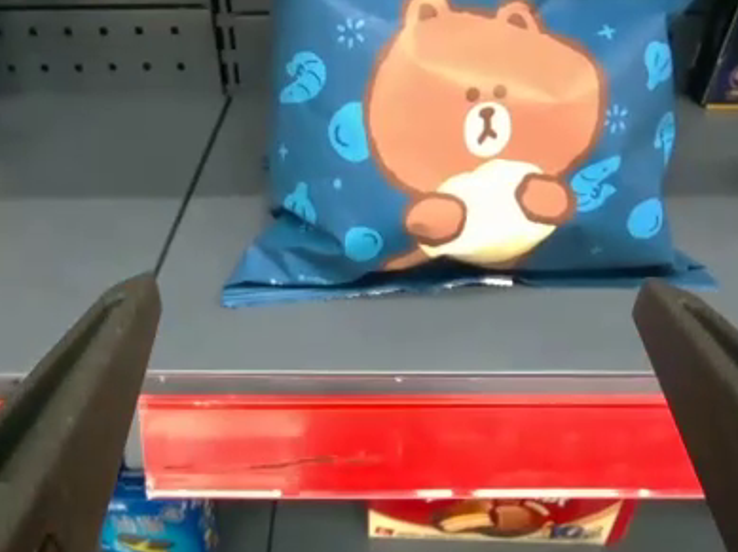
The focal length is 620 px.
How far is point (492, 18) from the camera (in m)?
0.221
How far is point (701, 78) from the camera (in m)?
0.419
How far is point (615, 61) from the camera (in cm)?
22.5
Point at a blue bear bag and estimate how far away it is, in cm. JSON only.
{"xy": [477, 118], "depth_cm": 22.3}
